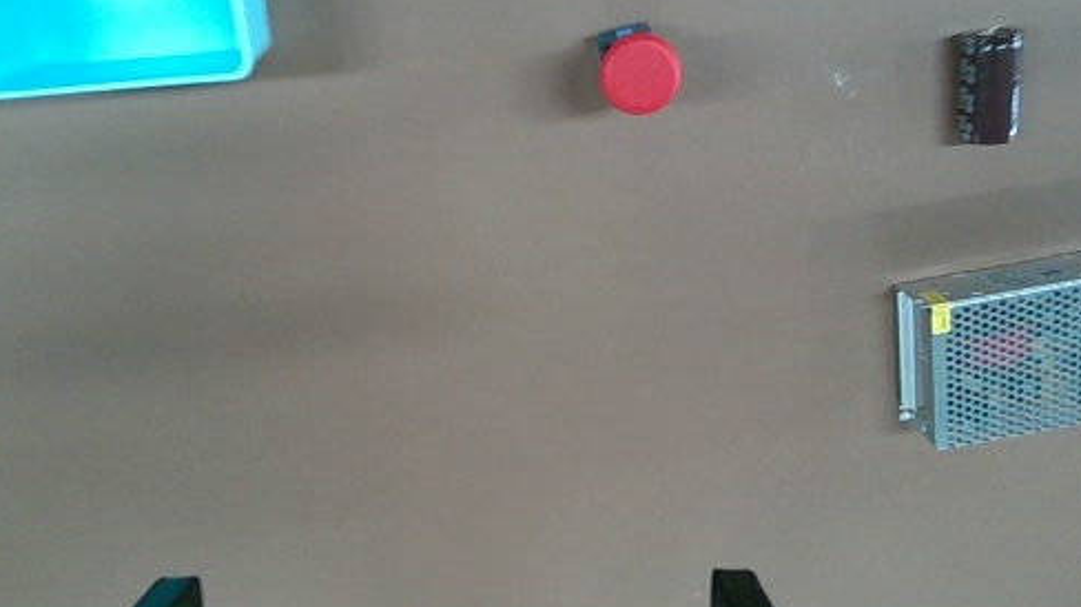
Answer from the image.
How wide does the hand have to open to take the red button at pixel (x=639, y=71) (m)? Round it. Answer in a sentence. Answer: A gripper closing on the red button at pixel (x=639, y=71) needs an opening of about 0.04 m.
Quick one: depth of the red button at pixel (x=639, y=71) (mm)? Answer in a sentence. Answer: The distance between the lens and the red button at pixel (x=639, y=71) is 411 mm.
